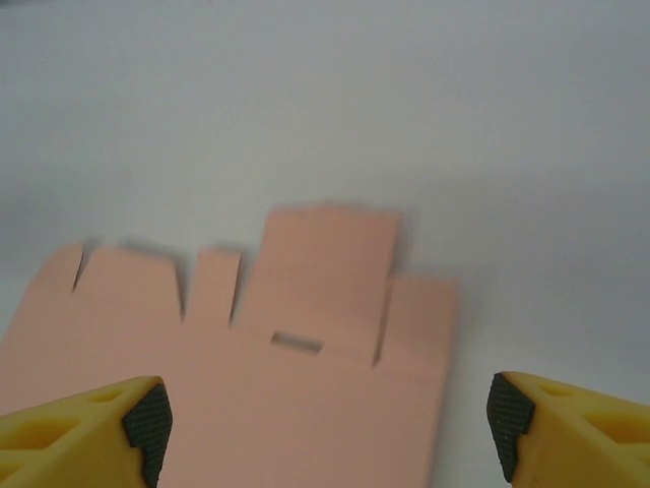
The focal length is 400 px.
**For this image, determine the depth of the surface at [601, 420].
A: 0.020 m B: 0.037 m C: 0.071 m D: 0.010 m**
C: 0.071 m

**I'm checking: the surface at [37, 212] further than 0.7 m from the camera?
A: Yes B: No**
B: No

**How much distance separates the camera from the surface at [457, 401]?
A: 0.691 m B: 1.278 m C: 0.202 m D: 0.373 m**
C: 0.202 m

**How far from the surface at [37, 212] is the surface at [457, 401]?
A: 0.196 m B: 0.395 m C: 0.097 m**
B: 0.395 m

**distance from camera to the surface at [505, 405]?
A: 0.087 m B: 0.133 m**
A: 0.087 m

